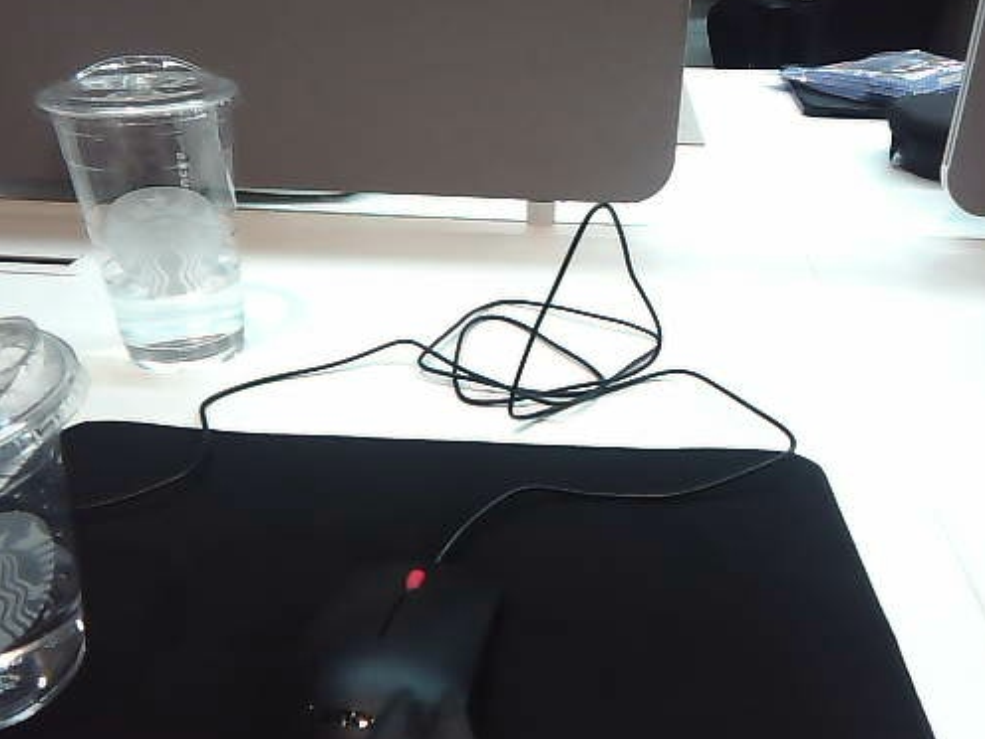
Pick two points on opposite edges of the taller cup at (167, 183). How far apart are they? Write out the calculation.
Real size ≈ 16.6 cm
Edge pixels: (122, 58), (230, 354)
Size in pixels = √((230 - 122)² + (354 - 58)²) = 315 px
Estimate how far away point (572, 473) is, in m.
0.411
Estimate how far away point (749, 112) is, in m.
1.110
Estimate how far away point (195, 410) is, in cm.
46.6
